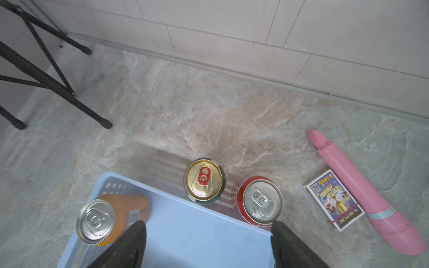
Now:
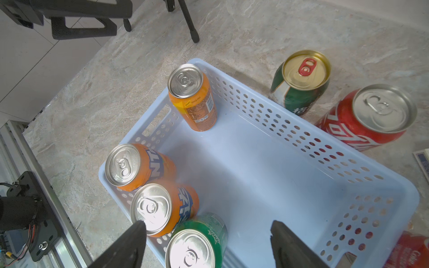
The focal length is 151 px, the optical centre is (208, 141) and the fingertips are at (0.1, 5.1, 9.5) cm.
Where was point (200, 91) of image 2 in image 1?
[116, 223]
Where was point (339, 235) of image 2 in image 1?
out of view
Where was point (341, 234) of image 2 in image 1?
out of view
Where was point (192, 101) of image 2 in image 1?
[109, 238]
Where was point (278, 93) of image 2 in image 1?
[191, 197]
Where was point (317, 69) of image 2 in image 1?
[212, 175]
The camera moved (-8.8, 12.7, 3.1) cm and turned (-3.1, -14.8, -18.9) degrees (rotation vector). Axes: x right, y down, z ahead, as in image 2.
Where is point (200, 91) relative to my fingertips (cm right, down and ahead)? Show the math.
Same point in image 1: (116, 223)
Lens distortion: small, but non-square pixels can throw off triangulation
Depth by eye ≈ 21.7 cm
Right of the camera ≈ -1.0 cm
Down from the camera ≈ -6.7 cm
From the fingertips = (right, down, depth) − fingertips = (-1.0, -6.7, 21.7) − (0.1, 5.1, 9.5) = (-1.1, -11.8, 12.2) cm
Is that point where the fingertips would close? no
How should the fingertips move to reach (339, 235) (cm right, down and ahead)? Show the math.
Same point in image 1: out of view, so can't triangulate
Depth by eye ≈ 19.8 cm
Right of the camera ≈ 17.4 cm
Down from the camera ≈ 11.5 cm
From the fingertips = (right, down, depth) − fingertips = (17.4, 11.5, 19.8) − (0.1, 5.1, 9.5) = (17.3, 6.4, 10.3) cm
Is that point where the fingertips would close? no
